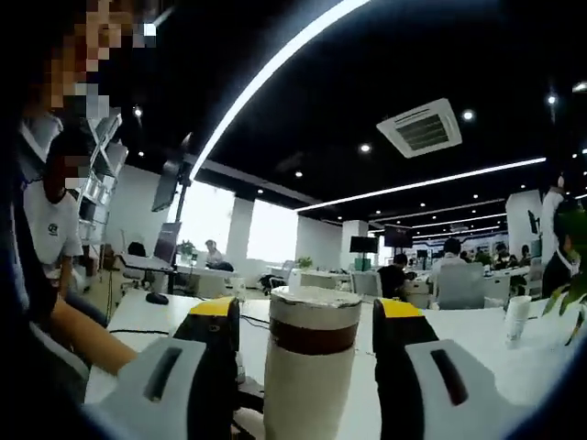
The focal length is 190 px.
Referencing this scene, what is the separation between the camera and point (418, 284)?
2.342 metres

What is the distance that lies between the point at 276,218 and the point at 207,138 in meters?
2.954

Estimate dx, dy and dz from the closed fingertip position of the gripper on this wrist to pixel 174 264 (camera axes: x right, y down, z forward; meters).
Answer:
(-0.689, 0.212, 0.706)

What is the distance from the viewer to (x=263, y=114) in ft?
8.243

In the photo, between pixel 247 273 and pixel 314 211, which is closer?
pixel 247 273

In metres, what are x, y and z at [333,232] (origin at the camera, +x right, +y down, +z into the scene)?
(0.989, 0.599, 6.228)

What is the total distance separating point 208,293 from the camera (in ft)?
7.991

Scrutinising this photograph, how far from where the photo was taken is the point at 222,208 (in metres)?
4.502

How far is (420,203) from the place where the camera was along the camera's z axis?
4716 mm

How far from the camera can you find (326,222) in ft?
20.315

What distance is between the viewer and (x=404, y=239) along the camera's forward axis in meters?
2.971

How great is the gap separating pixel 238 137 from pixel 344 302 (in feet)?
11.234

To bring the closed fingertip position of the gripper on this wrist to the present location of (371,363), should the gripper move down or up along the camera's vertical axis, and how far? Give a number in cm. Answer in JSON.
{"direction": "down", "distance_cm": 29.7}

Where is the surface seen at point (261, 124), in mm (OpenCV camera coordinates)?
(-639, -1396, 2734)

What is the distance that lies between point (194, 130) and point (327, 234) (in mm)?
4739

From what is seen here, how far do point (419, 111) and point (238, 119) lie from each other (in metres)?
2.525

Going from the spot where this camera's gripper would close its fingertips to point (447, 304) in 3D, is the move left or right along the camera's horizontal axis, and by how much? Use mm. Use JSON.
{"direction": "right", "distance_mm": 1493}

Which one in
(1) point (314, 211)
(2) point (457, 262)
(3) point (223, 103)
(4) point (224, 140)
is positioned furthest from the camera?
(1) point (314, 211)

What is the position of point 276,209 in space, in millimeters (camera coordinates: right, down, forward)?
(-744, -127, 5426)

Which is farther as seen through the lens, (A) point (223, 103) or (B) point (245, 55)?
(A) point (223, 103)

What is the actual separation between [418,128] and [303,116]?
159.7 centimetres

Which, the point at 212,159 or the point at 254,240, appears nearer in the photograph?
the point at 212,159

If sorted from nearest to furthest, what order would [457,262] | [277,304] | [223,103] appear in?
[277,304], [457,262], [223,103]

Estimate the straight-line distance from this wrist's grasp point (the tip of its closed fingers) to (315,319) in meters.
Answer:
0.039

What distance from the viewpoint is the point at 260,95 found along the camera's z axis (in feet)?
7.136

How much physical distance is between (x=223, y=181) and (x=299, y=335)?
16.045 feet

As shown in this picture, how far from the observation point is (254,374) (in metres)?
0.273
